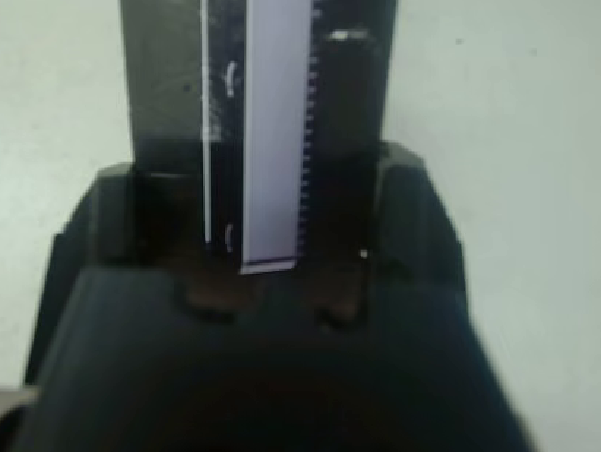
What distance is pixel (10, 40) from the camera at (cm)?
12.4cm
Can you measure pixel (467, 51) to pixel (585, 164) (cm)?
6.2cm
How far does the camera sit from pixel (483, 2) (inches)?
7.4in
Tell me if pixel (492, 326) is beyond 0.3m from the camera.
No
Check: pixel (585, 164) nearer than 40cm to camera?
Yes
